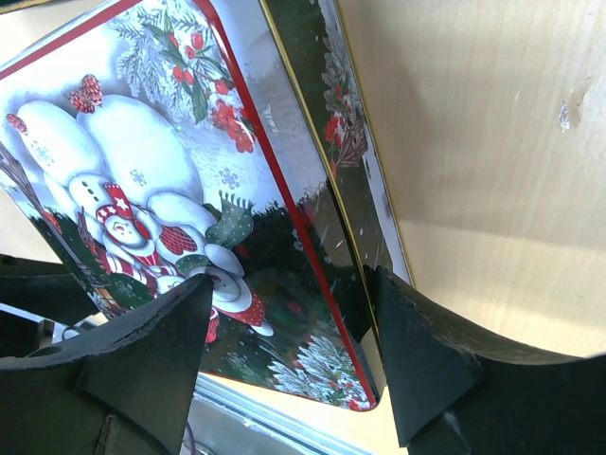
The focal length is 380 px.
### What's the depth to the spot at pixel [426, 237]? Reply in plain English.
Roughly 168 mm from the viewpoint.

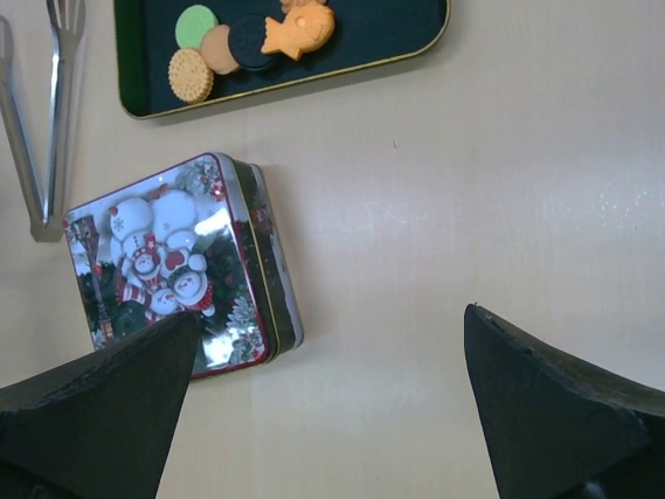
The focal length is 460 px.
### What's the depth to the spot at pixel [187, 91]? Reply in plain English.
Roughly 430 mm from the viewpoint.

